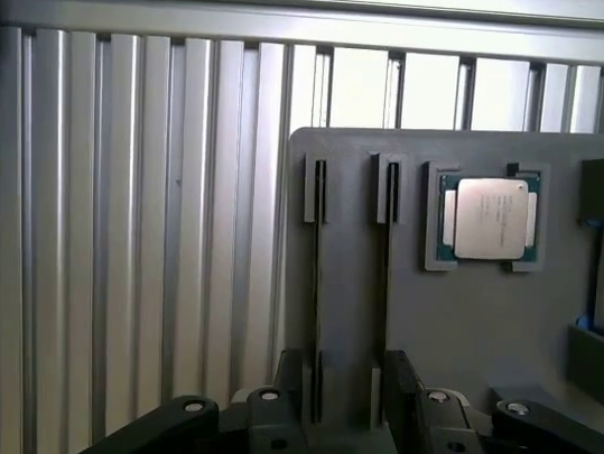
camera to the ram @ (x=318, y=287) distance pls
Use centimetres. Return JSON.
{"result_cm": 24}

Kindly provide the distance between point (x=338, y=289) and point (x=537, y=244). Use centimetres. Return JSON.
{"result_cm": 11}

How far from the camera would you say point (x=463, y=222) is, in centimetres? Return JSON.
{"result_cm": 23}

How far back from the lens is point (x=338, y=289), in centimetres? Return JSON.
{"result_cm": 24}

